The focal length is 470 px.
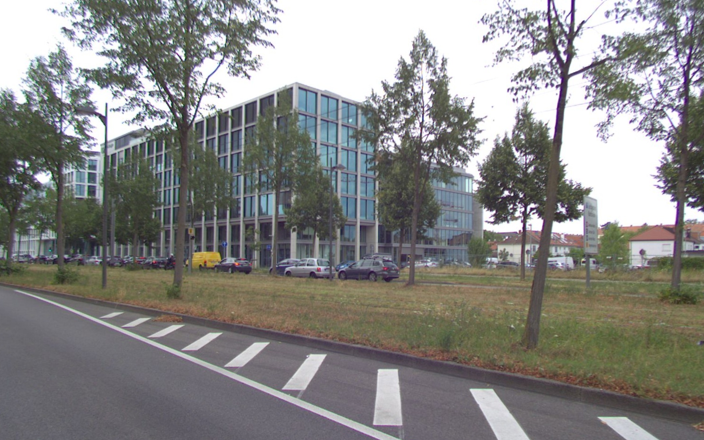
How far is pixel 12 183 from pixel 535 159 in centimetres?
3192

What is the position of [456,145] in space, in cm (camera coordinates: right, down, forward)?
(500, -345, 2262)

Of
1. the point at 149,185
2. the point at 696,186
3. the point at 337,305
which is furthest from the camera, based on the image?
the point at 149,185

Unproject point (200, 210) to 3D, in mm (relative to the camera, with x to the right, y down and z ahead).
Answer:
(-10636, -629, 33108)

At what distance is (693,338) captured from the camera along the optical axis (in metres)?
6.64

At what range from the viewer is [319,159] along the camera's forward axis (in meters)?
27.0

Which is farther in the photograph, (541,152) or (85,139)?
(541,152)

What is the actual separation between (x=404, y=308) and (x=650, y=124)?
39.3ft

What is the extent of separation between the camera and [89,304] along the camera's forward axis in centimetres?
1342

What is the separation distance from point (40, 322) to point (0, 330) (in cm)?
91

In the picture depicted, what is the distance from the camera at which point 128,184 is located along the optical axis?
127ft

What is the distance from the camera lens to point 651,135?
1496 cm

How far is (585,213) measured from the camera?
24.2 meters

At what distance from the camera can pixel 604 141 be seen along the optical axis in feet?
54.9

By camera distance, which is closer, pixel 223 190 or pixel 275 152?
pixel 275 152

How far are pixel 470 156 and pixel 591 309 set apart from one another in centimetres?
1093

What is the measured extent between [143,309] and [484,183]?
2375 cm

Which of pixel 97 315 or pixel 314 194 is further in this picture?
pixel 314 194

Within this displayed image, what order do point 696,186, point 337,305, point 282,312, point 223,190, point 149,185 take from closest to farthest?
point 282,312
point 337,305
point 696,186
point 223,190
point 149,185

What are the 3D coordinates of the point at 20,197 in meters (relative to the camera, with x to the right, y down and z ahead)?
(-18.62, -1.21, 26.61)

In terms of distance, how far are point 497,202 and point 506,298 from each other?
16244mm

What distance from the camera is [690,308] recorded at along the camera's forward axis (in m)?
13.1

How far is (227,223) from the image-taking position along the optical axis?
242 ft
